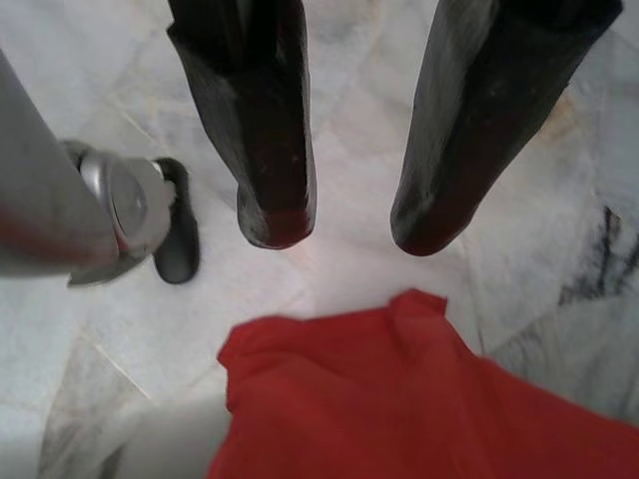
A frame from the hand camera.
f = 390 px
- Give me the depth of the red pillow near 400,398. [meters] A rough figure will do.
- 0.30 meters
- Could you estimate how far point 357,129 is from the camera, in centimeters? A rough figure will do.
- 64 centimeters
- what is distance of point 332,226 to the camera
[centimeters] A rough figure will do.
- 63 centimeters
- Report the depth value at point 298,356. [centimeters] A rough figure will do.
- 43 centimeters
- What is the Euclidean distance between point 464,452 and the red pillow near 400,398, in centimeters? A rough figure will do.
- 8 centimeters
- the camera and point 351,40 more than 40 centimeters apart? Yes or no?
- yes
